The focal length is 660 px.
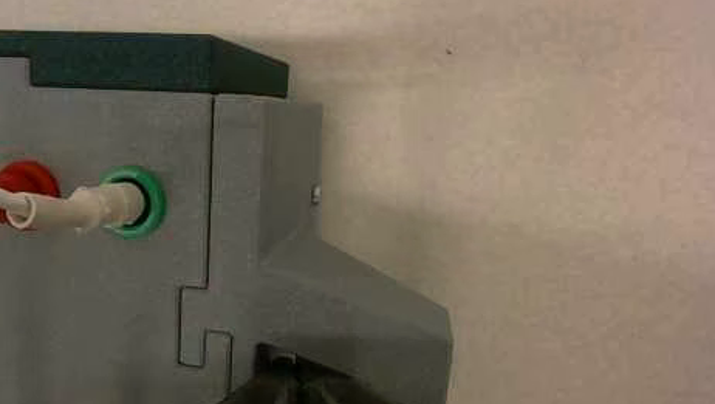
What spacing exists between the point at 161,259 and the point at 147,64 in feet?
0.111

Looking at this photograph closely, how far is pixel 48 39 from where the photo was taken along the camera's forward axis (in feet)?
0.366

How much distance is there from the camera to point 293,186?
12.3 cm

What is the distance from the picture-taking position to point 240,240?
4.39 inches

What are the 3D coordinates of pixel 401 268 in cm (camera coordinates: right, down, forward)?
(0.9, 1.4, 13.8)

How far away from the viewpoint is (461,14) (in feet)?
0.433

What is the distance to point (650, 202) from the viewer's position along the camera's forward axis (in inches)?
5.20

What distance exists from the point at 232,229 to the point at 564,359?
0.238 ft

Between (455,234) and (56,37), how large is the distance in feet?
0.275

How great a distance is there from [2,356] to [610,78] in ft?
0.420

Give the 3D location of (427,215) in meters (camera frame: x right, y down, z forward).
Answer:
(0.014, 0.003, 0.137)

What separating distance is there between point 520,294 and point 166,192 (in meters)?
0.073

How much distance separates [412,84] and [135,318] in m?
0.070

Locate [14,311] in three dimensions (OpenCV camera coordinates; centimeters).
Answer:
(-6.7, 2.1, 11.9)

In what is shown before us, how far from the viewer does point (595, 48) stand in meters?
0.130

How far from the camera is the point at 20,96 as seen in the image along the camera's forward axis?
113mm

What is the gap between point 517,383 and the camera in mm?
138

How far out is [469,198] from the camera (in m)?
0.135
